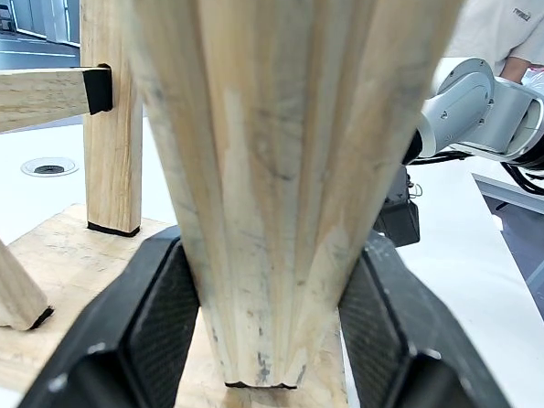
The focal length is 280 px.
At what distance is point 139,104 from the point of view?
0.20 m

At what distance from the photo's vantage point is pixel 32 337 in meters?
0.15

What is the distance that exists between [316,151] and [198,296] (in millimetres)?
56

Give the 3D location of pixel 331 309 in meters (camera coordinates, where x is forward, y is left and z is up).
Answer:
(0.082, -0.018, -0.032)

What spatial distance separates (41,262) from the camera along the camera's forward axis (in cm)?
20.3

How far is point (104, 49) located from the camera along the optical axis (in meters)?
0.18

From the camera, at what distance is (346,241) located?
2.53 inches

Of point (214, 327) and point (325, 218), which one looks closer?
point (325, 218)

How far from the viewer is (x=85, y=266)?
0.20 m

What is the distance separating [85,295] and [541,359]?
36.2 centimetres

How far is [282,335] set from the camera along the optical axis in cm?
8.8

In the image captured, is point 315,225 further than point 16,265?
No

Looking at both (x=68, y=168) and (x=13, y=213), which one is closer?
(x=13, y=213)

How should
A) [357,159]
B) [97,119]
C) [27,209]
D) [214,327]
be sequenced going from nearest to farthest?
[357,159], [214,327], [97,119], [27,209]

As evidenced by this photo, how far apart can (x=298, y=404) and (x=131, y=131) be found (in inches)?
7.98

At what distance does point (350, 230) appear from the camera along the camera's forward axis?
62 millimetres

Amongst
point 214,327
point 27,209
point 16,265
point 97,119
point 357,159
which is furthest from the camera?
point 27,209

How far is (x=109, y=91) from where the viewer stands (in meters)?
0.19

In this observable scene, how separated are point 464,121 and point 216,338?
0.23m

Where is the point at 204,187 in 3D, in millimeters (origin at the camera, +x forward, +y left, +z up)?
(58, 14, 3)

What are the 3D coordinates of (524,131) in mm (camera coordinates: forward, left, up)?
(238, -217, 62)

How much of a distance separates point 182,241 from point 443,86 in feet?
0.72

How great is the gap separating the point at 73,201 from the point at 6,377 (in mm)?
191
